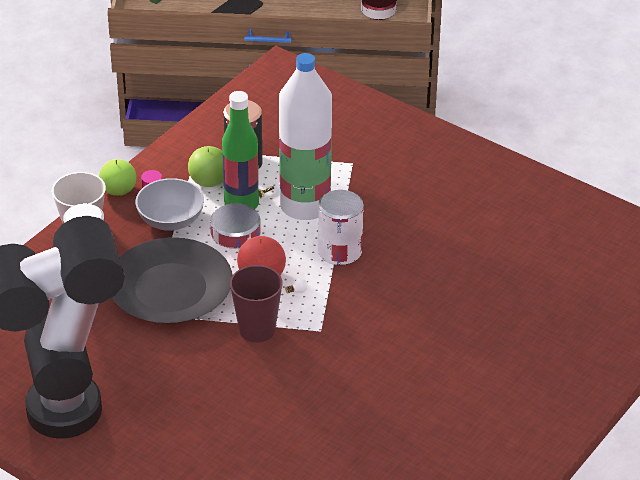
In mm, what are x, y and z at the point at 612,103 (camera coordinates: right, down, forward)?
(763, -356, 4988)

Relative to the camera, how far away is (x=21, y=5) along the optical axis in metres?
5.299

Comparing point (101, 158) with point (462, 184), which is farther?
point (101, 158)

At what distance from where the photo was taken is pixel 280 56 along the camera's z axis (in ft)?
11.912

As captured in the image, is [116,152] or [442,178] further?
[116,152]

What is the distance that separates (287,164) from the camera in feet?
10.542

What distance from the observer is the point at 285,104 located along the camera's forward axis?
313.6cm

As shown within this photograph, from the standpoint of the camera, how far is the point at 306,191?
10.622 feet

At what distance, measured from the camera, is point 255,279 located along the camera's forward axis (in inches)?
120.28

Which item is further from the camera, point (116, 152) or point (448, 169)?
point (116, 152)

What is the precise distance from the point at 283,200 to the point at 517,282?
1.404ft

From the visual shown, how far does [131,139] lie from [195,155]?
4.970 feet

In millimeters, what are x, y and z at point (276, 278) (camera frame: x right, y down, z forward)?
(-69, 61, 3033)

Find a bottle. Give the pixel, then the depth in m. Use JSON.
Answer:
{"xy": [304, 140], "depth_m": 3.163}

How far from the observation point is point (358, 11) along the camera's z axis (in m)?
4.585

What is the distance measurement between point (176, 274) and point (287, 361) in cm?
27.1

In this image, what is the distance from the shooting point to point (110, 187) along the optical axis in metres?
3.291

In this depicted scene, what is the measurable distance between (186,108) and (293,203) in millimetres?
1718

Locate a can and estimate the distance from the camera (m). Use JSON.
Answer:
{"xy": [234, 225], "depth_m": 3.217}
